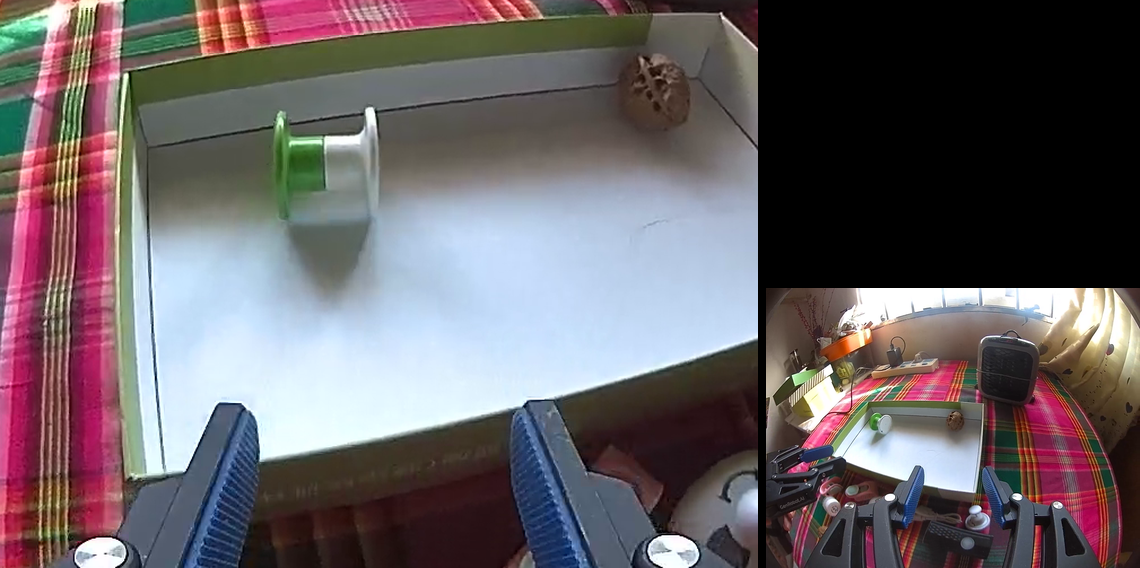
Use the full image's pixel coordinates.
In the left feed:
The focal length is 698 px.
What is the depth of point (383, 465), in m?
0.146
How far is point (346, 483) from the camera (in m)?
0.149
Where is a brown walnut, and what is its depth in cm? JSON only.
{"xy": [654, 90], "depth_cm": 24.4}
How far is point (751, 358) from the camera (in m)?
0.163
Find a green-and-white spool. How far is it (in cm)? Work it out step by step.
Pixel: (329, 181)
Edges: (272, 170), (378, 167)
Apparent size = √((378 − 272)² + (170 − 167)²) = 106 px
Physical size ≈ 3.2 cm
Depth = focal length × physical size ÷ apparent size = 698 × 3.2 ÷ 106 = 21.1 cm
